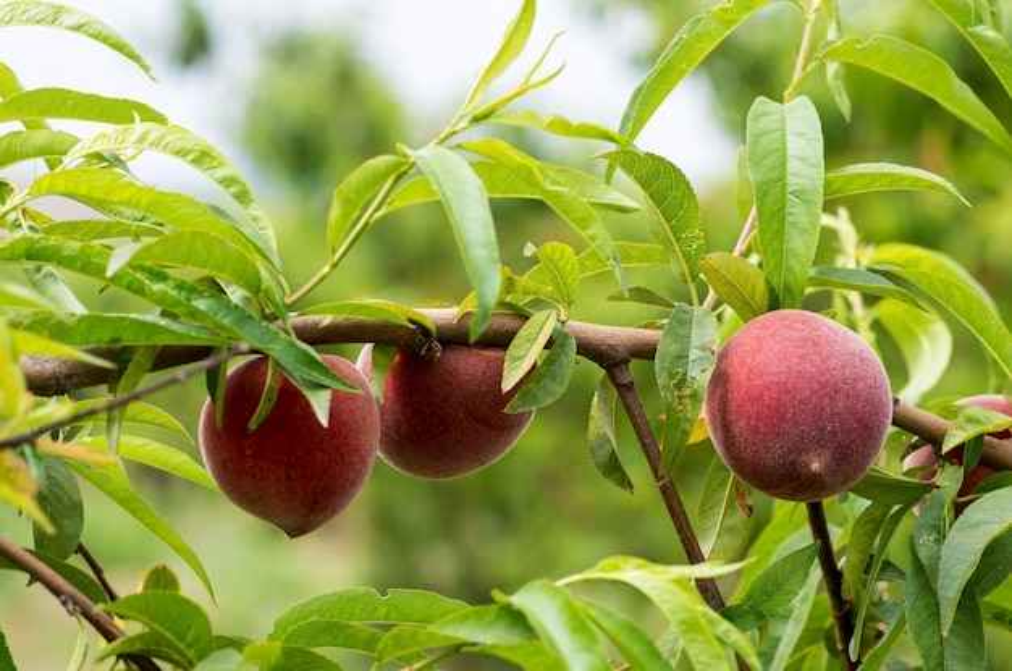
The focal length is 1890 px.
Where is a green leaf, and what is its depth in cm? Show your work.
Position in the image: (519, 186)
Edge pixels: (403, 186), (639, 206)
Size in the image = √((639 - 403)² + (206 - 186)²) = 237 px
Real size ≈ 8.5 cm
Distance from the camera = focal length · real size / size in the image = 1890 · 8.5 / 237 = 67.8 cm
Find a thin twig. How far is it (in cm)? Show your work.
Position in the image: (662, 481)
Edge pixels: (616, 367), (720, 610)
Size in the image = √((720 - 616)² + (610 - 367)²) = 264 px
Real size ≈ 10.0 cm
Distance from the camera = focal length · real size / size in the image = 1890 · 10.0 / 264 = 71.6 cm
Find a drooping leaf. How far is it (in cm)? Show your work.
Position in the image: (194, 160)
Edge pixels: (109, 128), (274, 230)
Size in the image = √((274 - 109)² + (230 - 128)²) = 194 px
Real size ≈ 6.8 cm
Distance from the camera = focal length · real size / size in the image = 1890 · 6.8 / 194 = 66.2 cm
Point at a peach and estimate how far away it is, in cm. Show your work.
Position in the image: (797, 405)
Edge pixels: (754, 319), (843, 490)
Size in the image = √((843 - 754)² + (490 - 319)²) = 193 px
Real size ≈ 7.1 cm
Distance from the camera = focal length · real size / size in the image = 1890 · 7.1 / 193 = 69.5 cm
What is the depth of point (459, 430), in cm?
75.0
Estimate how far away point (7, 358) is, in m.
0.53
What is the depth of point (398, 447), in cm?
76.5
